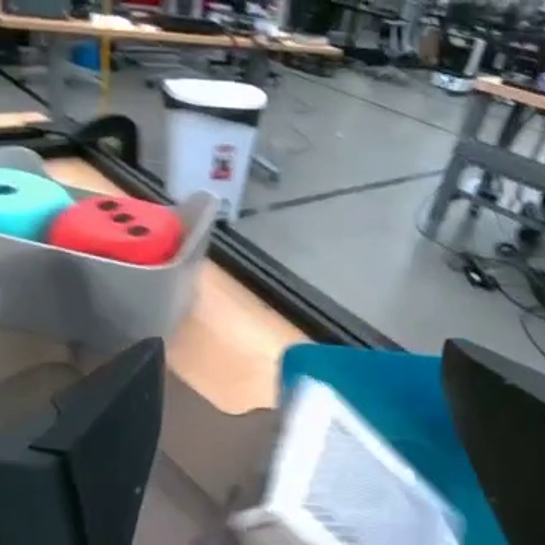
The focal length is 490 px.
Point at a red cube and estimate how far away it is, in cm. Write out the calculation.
Location: (115, 227)
Edges: (60, 214), (181, 241)
Size in pixels = √((181 − 60)² + (241 − 214)²) = 124 px
True size ≈ 8.3 cm
Distance from the camera = focal length × true size / size in pixels = 490 × 8.3 / 124 = 32.8 cm
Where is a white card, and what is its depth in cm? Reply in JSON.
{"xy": [335, 453], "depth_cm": 23.3}
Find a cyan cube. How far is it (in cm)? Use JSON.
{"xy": [2, 197], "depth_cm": 33.5}
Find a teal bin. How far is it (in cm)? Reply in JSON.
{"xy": [411, 395], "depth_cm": 30.0}
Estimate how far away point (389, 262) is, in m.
2.347
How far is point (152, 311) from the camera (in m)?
0.323
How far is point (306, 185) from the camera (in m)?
2.998
